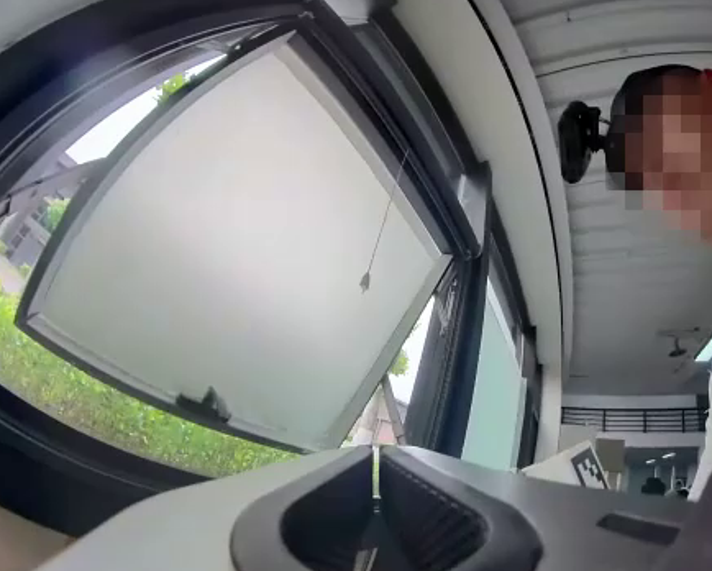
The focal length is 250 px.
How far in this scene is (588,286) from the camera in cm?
170.8

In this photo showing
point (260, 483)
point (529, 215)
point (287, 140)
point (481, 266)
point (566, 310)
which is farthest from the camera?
point (566, 310)

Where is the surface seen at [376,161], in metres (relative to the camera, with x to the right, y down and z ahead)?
(0.052, -0.340, 0.657)

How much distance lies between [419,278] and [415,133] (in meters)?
0.433

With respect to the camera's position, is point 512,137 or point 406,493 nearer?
point 406,493

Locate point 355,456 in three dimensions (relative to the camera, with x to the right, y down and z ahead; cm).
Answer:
(-0.1, 6.9, 8.5)

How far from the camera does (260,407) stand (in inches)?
21.28

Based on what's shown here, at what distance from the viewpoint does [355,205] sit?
648mm

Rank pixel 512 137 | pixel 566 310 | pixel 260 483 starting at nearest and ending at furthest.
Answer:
pixel 260 483
pixel 512 137
pixel 566 310

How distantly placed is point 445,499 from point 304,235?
57.4 centimetres

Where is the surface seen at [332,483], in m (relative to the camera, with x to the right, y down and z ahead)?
(-0.009, 0.067, 0.068)

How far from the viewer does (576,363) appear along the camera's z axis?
8.224 feet

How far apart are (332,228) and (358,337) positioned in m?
0.305

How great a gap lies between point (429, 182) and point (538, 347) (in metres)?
2.526

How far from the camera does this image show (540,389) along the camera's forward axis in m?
2.278

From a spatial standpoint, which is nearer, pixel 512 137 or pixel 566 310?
pixel 512 137

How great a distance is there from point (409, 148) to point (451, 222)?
0.254 meters

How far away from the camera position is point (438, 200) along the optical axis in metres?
0.676

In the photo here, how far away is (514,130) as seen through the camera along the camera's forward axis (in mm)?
999

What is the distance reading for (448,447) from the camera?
1.560 ft

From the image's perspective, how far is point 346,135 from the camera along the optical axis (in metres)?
0.606

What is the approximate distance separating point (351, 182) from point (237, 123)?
300 millimetres
